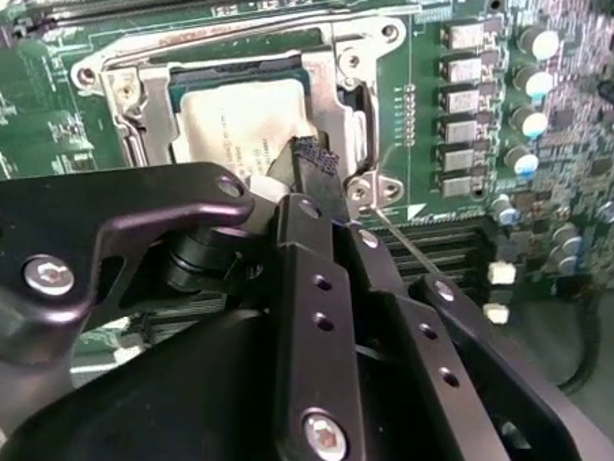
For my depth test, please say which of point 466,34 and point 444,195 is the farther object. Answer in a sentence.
I'd go with point 444,195.

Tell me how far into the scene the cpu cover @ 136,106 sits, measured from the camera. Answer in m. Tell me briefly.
0.162 meters, roughly.

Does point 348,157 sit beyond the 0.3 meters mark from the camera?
nope

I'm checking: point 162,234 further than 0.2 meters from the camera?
nope

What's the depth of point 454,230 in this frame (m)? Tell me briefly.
Roughly 0.206 meters.

